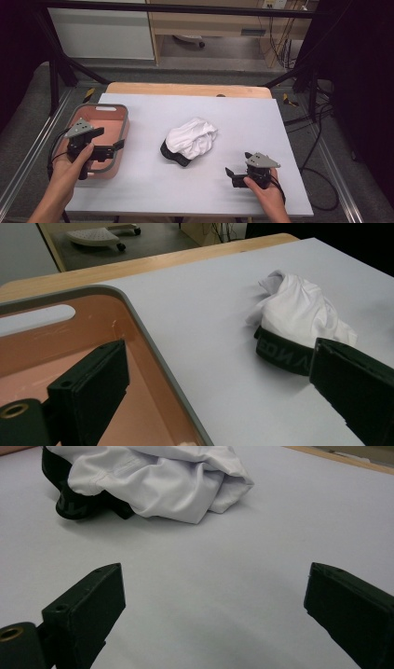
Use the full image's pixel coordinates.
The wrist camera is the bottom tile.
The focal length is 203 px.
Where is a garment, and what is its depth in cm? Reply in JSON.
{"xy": [168, 484], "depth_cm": 18.7}
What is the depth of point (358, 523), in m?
0.21
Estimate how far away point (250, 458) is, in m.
0.32
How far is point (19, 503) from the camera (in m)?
0.22
